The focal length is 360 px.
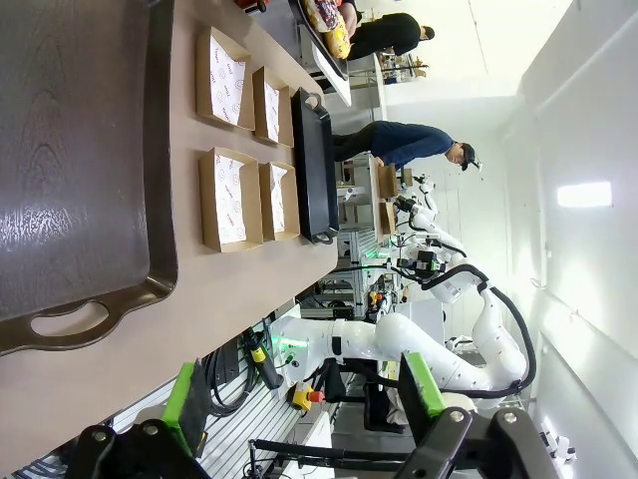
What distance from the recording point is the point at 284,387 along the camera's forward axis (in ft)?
3.423

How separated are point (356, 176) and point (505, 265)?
115.04 inches

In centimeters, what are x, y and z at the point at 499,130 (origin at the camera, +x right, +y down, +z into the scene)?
(251.2, -156.2, 423.6)

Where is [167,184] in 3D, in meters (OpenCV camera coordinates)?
(-0.160, -0.069, 0.375)

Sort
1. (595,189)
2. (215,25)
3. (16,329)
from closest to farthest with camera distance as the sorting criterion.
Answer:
(16,329)
(215,25)
(595,189)

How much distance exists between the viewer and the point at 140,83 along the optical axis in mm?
353

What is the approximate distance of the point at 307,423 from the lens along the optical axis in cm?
115.9

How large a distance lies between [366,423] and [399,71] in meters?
4.039

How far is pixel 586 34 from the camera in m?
1.858

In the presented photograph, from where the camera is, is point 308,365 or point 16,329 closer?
point 16,329

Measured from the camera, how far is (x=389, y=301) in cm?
296.7

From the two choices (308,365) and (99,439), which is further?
(308,365)

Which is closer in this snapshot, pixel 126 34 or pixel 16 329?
pixel 16 329

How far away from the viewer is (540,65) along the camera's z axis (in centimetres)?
292.9

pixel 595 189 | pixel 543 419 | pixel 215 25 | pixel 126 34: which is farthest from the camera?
pixel 543 419

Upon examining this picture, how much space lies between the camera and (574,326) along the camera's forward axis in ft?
8.511

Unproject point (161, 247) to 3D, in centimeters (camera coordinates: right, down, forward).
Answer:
(-16.7, 0.1, 37.7)

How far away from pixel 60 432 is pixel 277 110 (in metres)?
0.708

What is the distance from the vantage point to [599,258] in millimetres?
2204

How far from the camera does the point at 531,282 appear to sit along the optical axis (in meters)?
3.820

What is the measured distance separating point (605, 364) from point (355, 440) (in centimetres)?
258.8

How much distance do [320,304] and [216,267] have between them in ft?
7.214

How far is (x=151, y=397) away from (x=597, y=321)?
3021 mm
